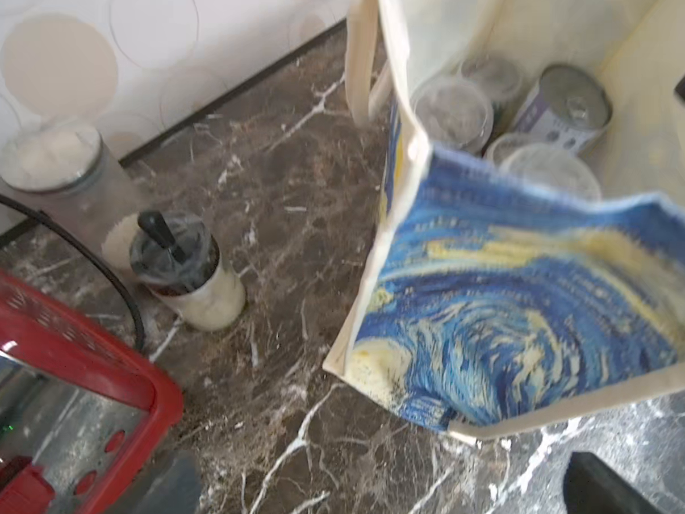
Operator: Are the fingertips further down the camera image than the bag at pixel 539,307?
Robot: Yes.
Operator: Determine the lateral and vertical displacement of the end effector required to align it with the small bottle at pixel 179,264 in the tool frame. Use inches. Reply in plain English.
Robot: Aligning the claw with the small bottle at pixel 179,264 in the tool frame takes 6.1 in to the left and 2.1 in down.
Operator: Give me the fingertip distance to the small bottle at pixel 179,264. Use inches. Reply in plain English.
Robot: Measured from the fingertips, the small bottle at pixel 179,264 is 10.1 in away.
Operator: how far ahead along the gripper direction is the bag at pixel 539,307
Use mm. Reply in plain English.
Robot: Depth-wise, along the approach, the bag at pixel 539,307 lies in front of the fingers by 104 mm.
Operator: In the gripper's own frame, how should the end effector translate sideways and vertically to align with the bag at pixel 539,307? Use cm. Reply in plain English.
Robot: The alignment correction needed for the bag at pixel 539,307 in the gripper frame is 8.2 cm to the right and 2.6 cm down.
